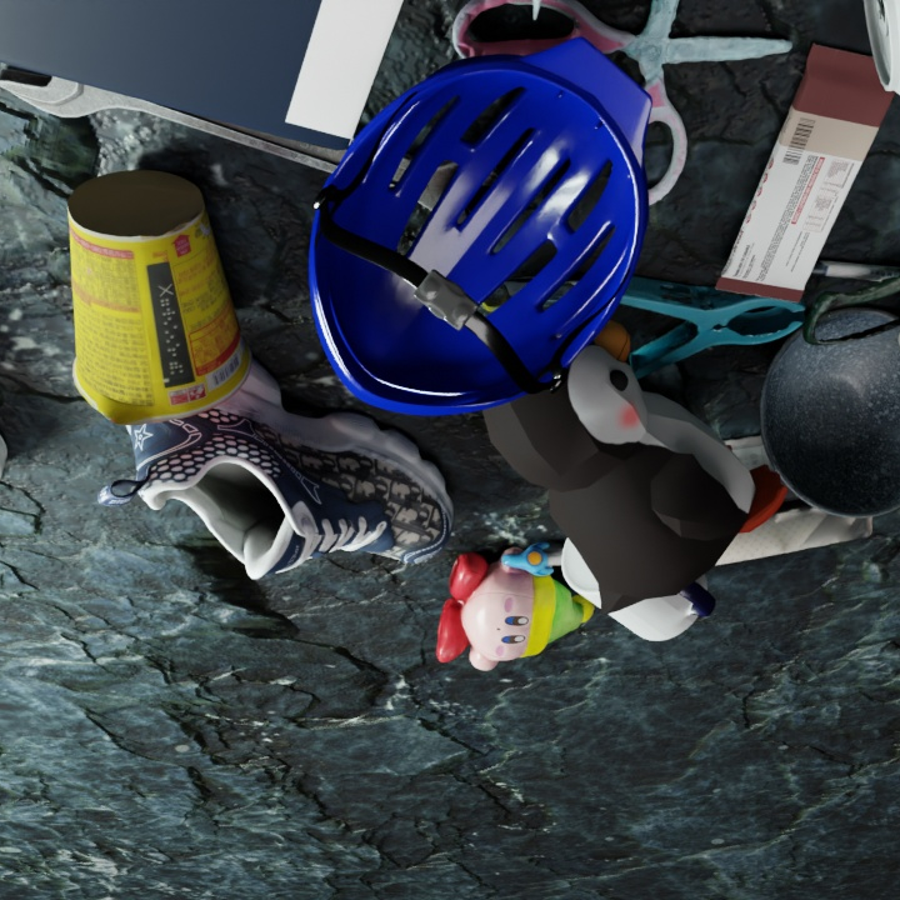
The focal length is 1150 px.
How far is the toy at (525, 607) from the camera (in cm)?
96.4
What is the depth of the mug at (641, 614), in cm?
90.3
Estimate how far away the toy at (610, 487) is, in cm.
70.8
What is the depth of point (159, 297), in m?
0.589
